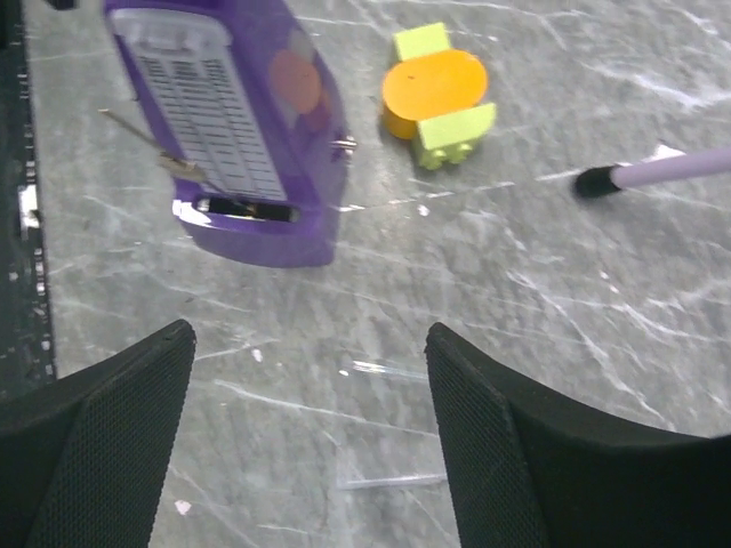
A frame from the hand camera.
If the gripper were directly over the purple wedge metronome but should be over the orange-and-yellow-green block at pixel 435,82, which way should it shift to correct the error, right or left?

Right.

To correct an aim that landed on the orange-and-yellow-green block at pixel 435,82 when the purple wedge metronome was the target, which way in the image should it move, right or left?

Left.

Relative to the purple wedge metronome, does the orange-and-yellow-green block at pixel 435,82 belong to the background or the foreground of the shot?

The background.

